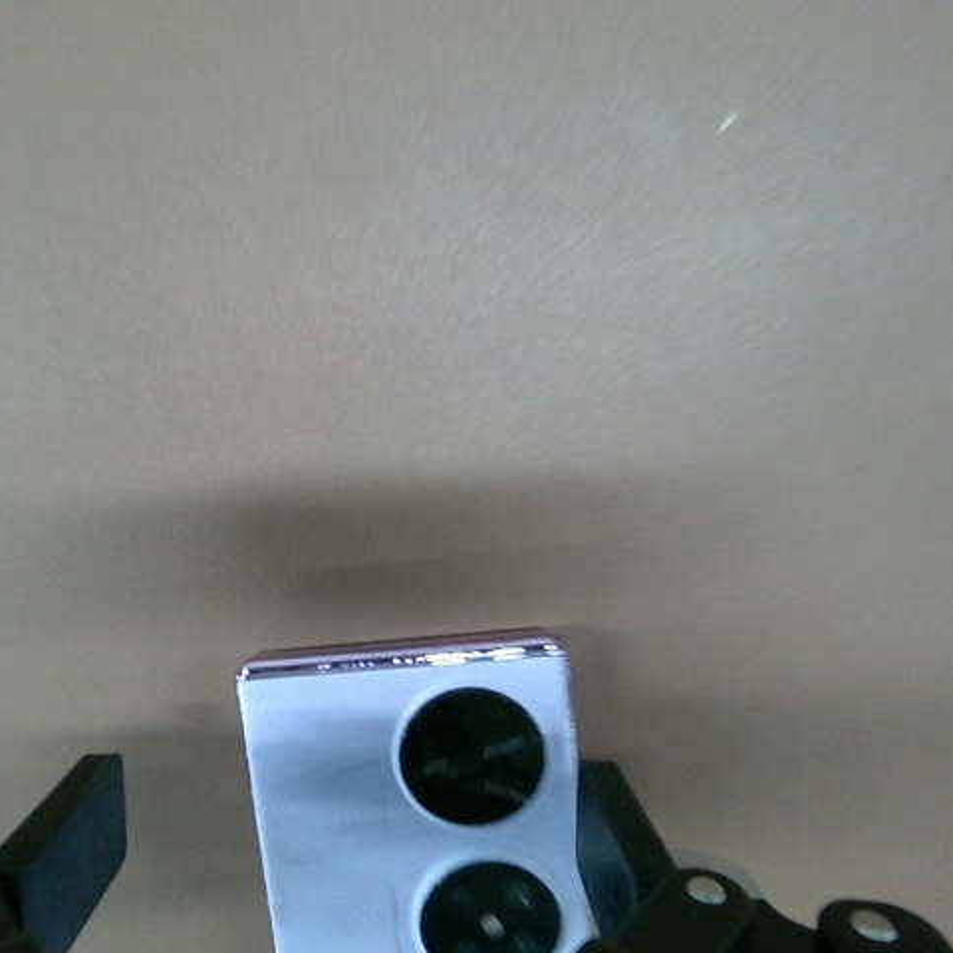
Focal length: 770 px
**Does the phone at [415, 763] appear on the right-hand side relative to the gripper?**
yes

